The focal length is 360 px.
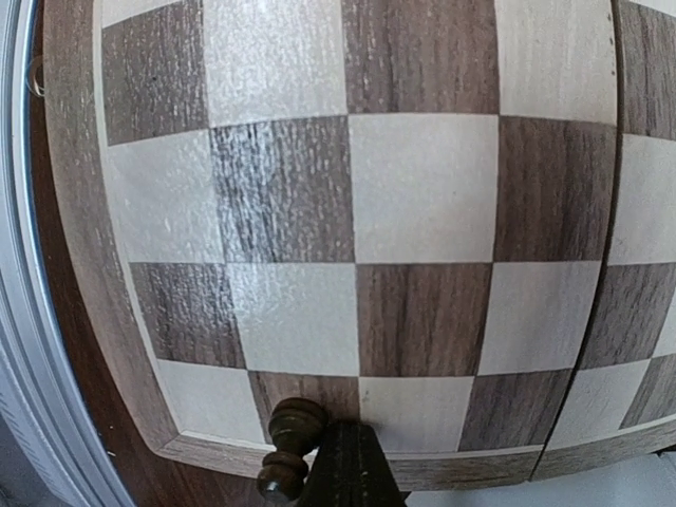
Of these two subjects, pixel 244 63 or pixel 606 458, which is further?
pixel 606 458

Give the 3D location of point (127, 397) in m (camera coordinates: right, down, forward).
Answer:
(-0.075, 0.051, 0.102)

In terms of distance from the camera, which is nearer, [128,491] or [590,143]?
[590,143]

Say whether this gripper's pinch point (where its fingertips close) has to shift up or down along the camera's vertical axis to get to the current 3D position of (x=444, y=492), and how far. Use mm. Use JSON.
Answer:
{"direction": "down", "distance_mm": 29}

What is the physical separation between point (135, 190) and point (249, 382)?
58 millimetres

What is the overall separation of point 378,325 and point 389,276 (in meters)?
0.012

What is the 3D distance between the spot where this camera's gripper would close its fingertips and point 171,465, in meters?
0.128

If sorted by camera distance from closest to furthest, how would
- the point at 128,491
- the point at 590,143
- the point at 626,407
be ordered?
the point at 590,143, the point at 626,407, the point at 128,491

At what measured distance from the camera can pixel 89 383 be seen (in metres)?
0.140

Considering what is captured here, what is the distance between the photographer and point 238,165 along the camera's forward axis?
71 mm

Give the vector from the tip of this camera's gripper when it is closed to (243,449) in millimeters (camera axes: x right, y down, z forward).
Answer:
(-34, 10, 10)

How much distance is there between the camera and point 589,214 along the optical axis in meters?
0.065

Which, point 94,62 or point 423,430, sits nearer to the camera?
point 94,62

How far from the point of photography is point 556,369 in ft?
0.259

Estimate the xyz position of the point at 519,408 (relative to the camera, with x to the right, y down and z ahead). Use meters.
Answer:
(0.048, 0.043, 0.084)

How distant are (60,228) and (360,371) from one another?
125 millimetres

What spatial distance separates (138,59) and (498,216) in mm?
86

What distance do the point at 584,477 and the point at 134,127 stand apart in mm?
200

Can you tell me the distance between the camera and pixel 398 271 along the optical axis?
0.075 metres

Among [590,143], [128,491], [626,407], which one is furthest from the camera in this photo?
[128,491]

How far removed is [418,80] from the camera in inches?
2.42

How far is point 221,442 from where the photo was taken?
10.2cm

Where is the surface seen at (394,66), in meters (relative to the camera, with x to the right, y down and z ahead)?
(0.010, -0.035, 0.061)

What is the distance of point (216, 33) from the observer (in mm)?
62

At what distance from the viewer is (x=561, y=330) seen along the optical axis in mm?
75

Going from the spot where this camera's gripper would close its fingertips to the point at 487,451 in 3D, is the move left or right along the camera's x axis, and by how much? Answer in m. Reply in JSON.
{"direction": "right", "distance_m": 0.042}

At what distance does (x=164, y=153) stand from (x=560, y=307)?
0.098 metres
